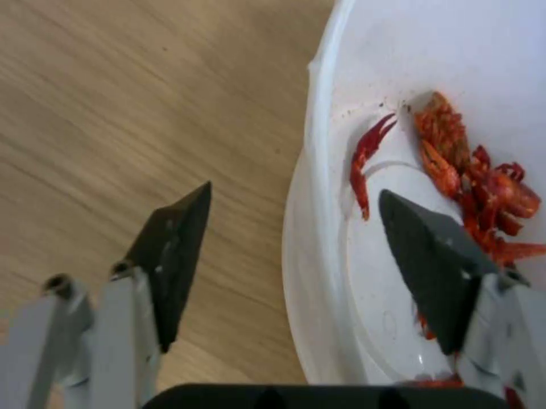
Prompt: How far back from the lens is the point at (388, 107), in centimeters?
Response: about 20.4 cm

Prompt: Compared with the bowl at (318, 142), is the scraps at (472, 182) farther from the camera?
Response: yes

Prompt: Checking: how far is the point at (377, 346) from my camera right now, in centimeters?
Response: about 17.6 cm

